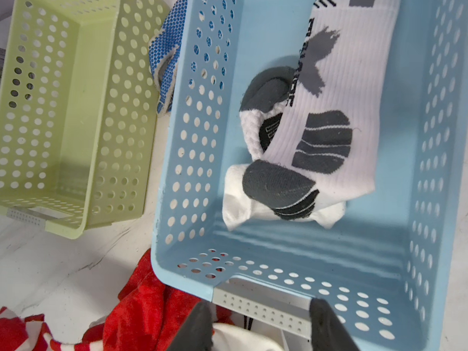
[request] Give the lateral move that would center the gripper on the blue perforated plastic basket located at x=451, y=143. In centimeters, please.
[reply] Right by 11.1 centimeters
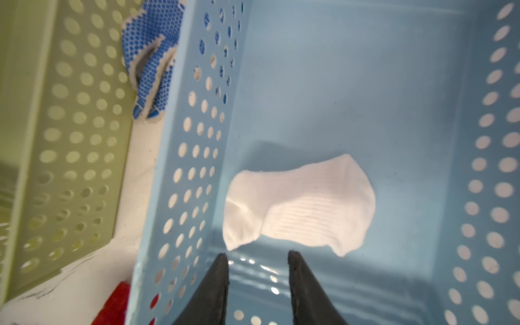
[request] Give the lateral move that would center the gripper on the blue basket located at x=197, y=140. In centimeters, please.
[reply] Left by 4.2 centimeters
